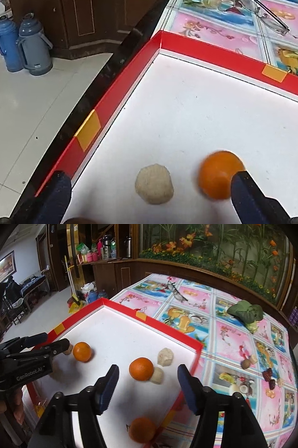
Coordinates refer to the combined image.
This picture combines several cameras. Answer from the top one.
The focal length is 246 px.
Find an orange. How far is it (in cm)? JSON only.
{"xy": [218, 175], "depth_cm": 13.2}
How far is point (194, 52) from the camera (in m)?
0.236
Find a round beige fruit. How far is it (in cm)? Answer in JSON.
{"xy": [155, 183], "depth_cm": 13.6}
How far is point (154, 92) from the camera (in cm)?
20.9
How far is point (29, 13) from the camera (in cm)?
115.4
